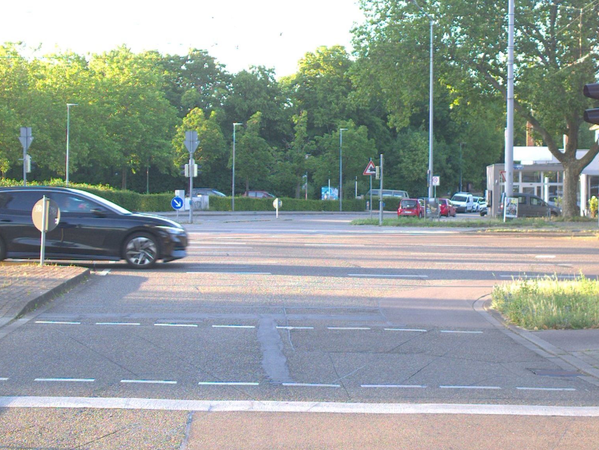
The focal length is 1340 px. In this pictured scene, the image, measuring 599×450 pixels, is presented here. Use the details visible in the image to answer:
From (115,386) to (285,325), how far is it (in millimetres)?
5301

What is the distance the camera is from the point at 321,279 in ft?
79.1

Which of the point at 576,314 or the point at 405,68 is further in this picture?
the point at 405,68

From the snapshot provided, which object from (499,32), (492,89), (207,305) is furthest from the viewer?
(492,89)

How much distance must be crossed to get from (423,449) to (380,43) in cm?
6191

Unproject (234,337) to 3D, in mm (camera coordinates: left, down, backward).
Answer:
(720, 1241, -14890)

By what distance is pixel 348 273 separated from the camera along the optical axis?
83.8 feet

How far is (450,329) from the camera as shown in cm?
1652

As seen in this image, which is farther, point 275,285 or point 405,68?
point 405,68

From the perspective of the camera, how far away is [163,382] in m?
11.4

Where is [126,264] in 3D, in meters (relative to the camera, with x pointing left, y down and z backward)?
(3.35, 0.75, -25.92)

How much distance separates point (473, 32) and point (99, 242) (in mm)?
40944

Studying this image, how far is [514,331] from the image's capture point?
1665 cm

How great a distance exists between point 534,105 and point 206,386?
185 ft

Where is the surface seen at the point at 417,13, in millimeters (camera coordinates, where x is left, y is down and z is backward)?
(-6241, -11088, -71060)

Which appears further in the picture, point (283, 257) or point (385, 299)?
point (283, 257)

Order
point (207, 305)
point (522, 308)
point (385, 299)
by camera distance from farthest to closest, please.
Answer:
point (385, 299) → point (207, 305) → point (522, 308)

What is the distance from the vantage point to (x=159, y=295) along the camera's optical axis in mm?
19922

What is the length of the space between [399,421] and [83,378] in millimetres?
3249

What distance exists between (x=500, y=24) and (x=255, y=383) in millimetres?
53593

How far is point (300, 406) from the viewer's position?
34.0 feet

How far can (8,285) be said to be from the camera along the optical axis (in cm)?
1970

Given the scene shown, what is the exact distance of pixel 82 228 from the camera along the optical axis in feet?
84.4
